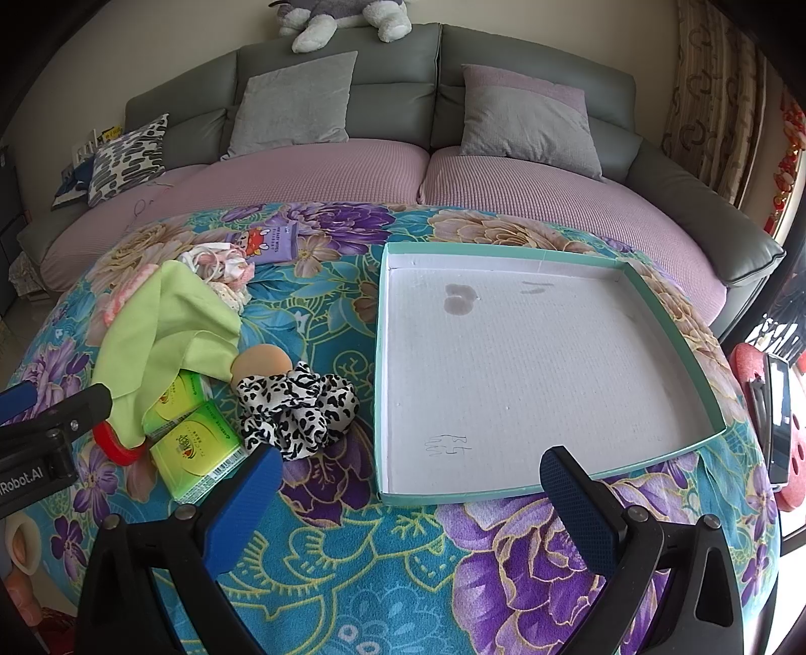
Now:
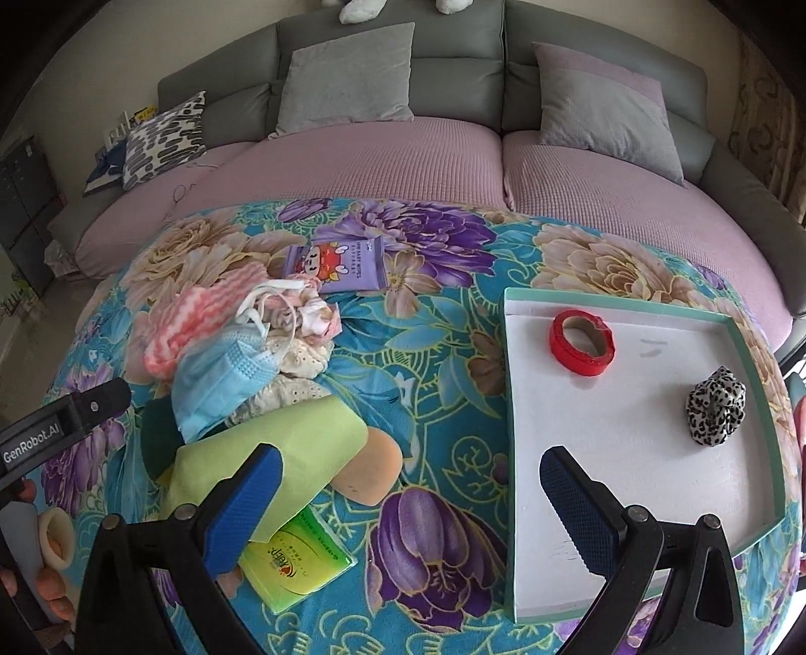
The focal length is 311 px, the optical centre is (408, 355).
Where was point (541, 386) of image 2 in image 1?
[415, 313]
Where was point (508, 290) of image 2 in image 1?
[388, 245]
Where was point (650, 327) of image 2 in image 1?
[534, 273]
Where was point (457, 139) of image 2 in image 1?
[383, 155]
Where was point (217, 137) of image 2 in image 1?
[175, 159]
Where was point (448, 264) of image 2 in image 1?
[350, 240]
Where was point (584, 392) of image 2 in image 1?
[459, 317]
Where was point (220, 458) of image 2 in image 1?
[152, 364]
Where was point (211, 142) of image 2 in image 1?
[170, 164]
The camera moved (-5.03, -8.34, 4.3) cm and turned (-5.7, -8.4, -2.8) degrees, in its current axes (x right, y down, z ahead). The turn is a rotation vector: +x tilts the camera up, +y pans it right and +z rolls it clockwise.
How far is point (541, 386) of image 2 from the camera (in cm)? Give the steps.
Same point in image 1: (415, 313)
Lens distortion: too large to triangulate
Depth ≈ 21.4 cm
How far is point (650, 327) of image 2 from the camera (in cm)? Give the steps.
Same point in image 1: (534, 273)
Lens distortion: too large to triangulate
Depth ≈ 23.5 cm
